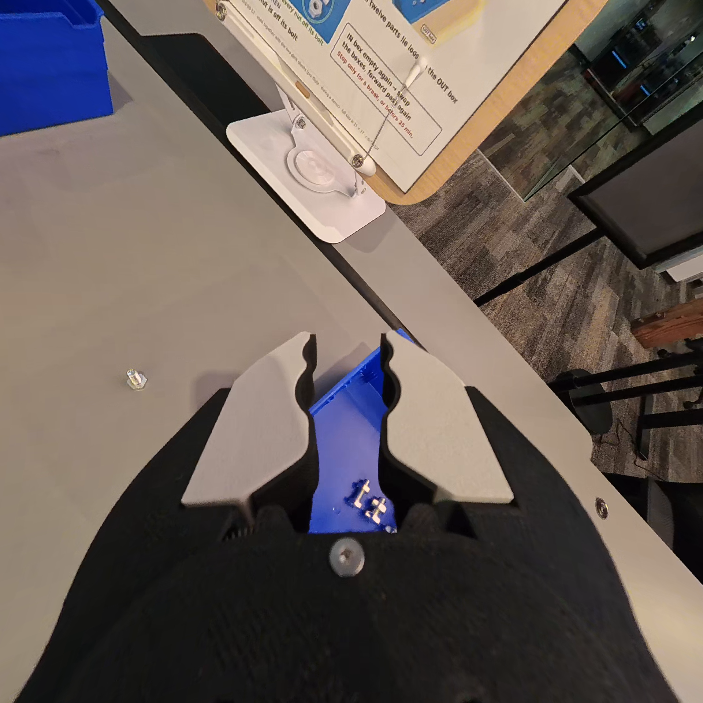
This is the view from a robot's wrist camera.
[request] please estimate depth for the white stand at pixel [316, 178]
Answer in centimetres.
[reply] The depth is 44.5 cm.
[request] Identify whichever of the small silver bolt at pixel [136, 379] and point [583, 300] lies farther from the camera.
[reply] It would be point [583, 300].
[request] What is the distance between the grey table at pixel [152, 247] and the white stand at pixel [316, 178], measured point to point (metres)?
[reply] Roughly 0.251 m in a straight line.
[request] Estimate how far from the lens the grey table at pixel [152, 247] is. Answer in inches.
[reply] About 12.8 in from the camera.
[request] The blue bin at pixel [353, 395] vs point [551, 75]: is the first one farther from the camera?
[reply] no
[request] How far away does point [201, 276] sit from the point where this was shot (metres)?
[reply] Maybe 0.338 m.
